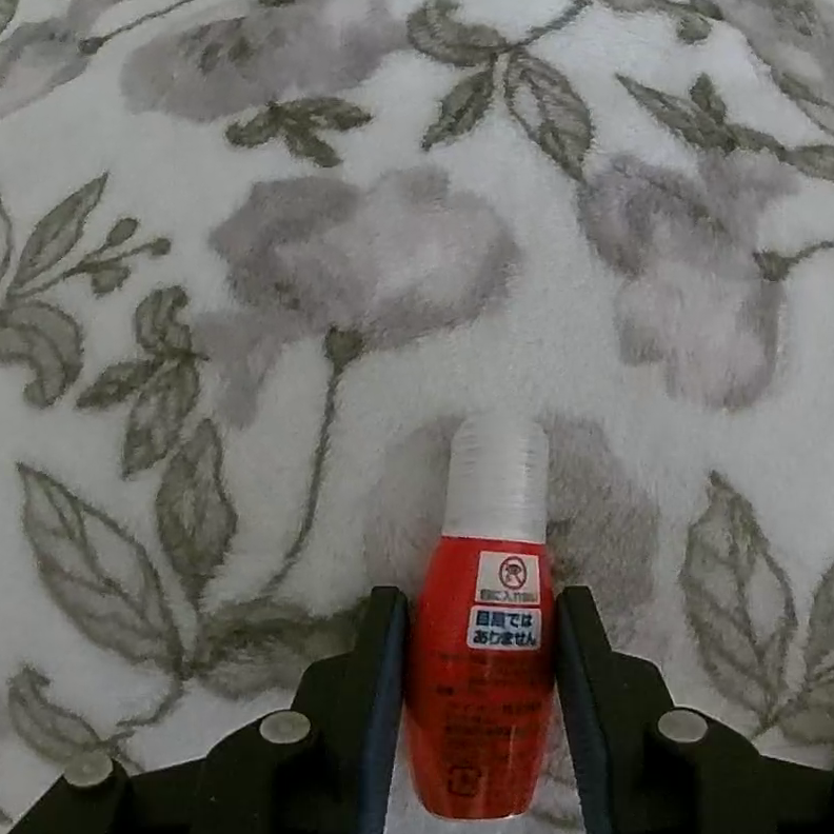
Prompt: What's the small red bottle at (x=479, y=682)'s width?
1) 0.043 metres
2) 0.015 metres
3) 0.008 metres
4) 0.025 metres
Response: 4) 0.025 metres

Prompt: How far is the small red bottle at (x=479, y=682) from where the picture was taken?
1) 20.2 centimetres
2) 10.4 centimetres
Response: 2) 10.4 centimetres

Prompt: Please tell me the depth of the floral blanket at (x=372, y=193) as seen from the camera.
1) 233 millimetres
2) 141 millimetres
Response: 2) 141 millimetres

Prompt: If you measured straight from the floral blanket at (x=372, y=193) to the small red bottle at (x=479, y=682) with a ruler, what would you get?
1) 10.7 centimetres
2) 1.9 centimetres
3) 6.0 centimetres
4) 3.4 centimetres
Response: 1) 10.7 centimetres

